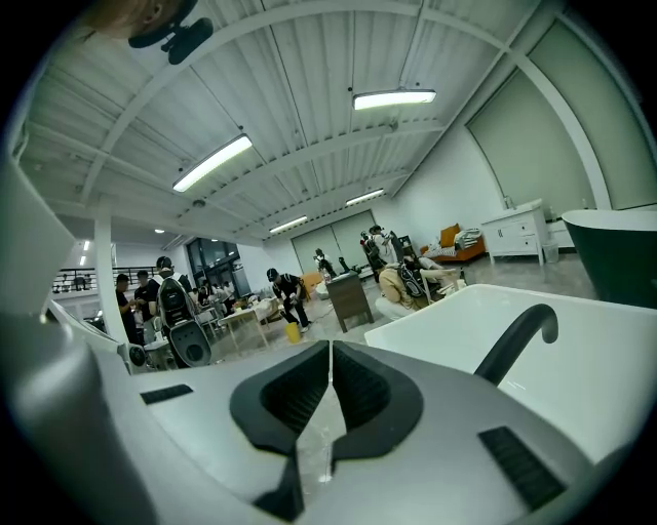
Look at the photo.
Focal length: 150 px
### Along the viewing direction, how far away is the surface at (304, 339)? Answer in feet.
7.6 feet

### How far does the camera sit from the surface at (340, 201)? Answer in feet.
15.1 feet

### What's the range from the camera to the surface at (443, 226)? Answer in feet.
11.9 feet

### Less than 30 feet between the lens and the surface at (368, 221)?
Yes

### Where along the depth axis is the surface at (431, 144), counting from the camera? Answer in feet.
8.5 feet

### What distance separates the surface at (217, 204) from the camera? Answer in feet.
7.9 feet

